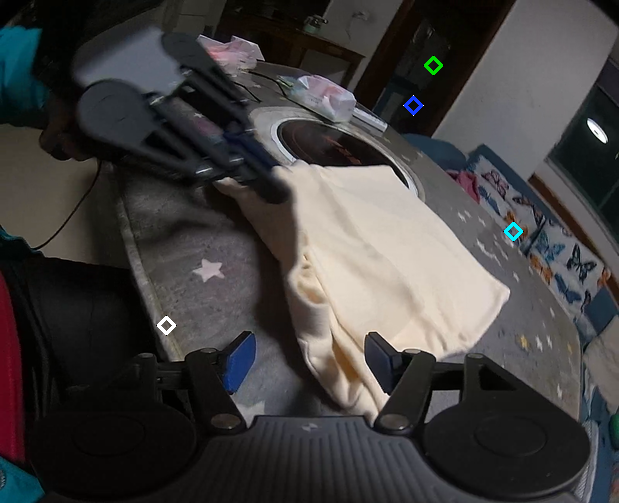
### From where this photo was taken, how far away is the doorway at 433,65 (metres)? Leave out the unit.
2.93

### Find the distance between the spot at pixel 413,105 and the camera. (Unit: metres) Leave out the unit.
3.14

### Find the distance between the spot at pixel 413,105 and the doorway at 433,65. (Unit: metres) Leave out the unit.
0.75

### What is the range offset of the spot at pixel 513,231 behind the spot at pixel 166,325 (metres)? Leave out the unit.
1.25

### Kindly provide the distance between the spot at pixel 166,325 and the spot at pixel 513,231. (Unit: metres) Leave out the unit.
1.84

